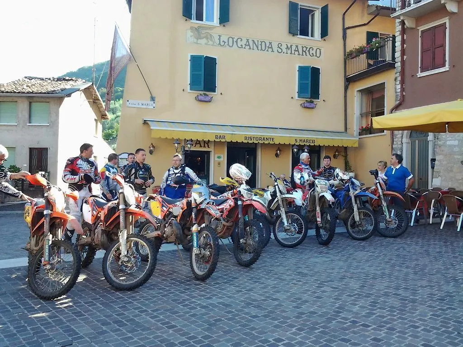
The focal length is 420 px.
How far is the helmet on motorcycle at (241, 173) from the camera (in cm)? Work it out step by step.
Opposite edges: (229, 167), (250, 177)
True size ≈ 31.3 cm
Apparent size = sqrt((250 - 229)^2 + (177 - 167)^2) = 23 px
Depth = focal length * true size / apparent size = 420 * 31.3 / 23 = 571.6 cm
